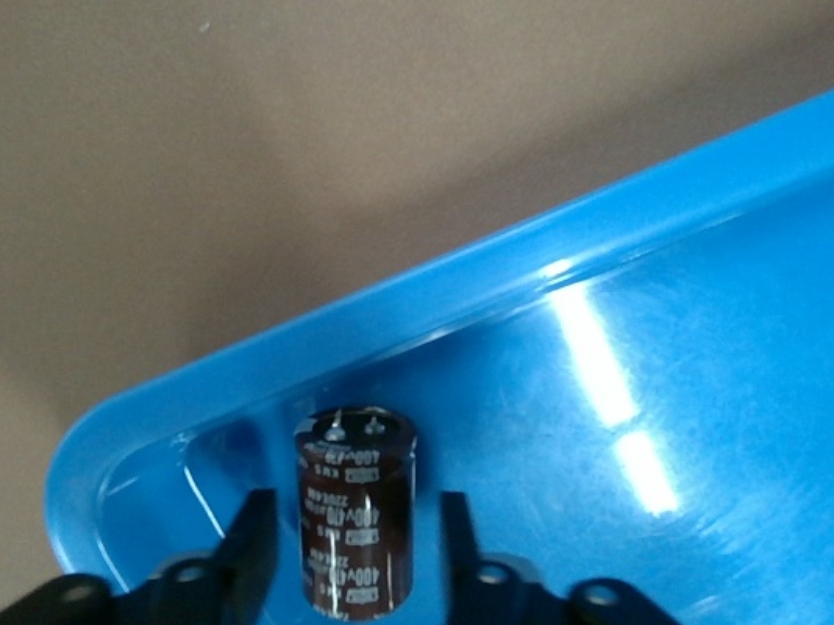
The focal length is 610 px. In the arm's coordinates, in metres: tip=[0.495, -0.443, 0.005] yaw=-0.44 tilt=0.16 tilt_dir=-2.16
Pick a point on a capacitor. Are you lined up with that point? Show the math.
Capacitor: at (356, 517)
Going straight down, the gripper lands at: (355, 546)
Error right in the picture ≈ 0.003 m
Error up in the picture ≈ 0.025 m
Picture right, in the arm's axes = (cos(yaw), sin(yaw)) = (cos(-0.44), sin(-0.44)) = (0.905, -0.426)
Picture up, in the arm's axes = (-sin(yaw), cos(yaw)) = (0.426, 0.905)
Move = error right * picture right + error up * picture up = 0.003 * (0.905, -0.426) + 0.025 * (0.426, 0.905) = (0.013, 0.021) m
Target = tip + move = (0.495, -0.443) + (0.013, 0.021) = (0.508, -0.422) m
Distance to move = sqrt(0.013^2 + 0.021^2) = 0.025 m
Lined up (within 0.02 m)? 0.025 >= 0.02, so no
